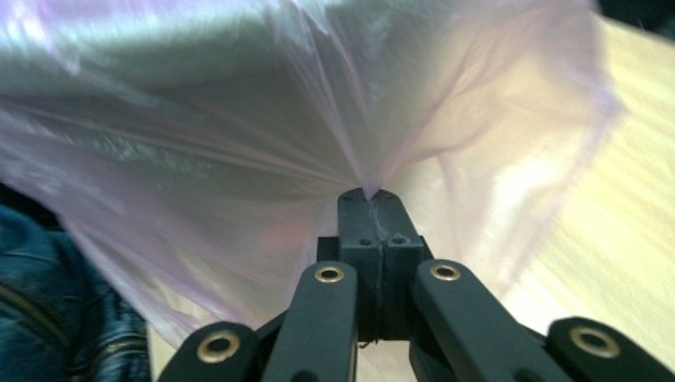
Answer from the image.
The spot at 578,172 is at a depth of 28.7 centimetres.
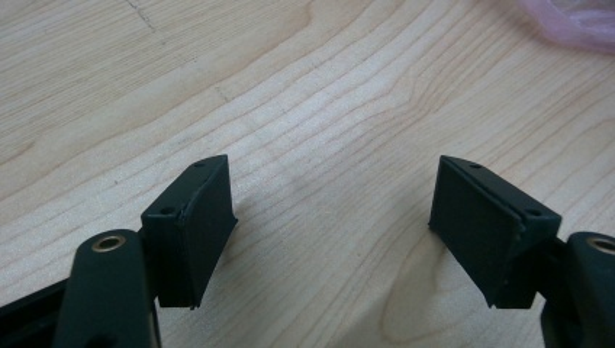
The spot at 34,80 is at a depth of 13.6 centimetres.
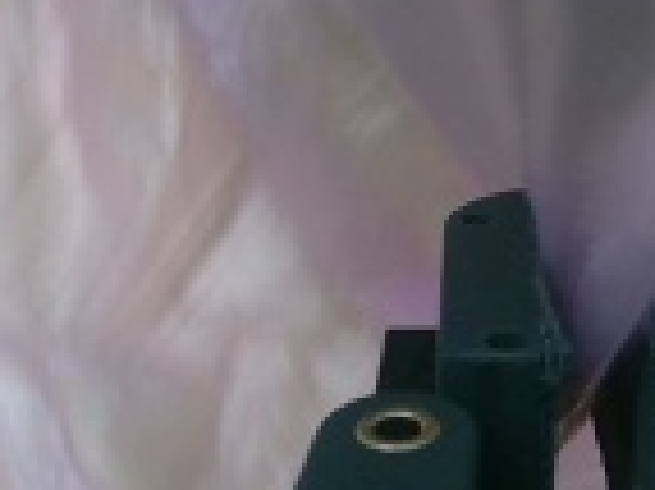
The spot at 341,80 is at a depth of 17.3 centimetres.
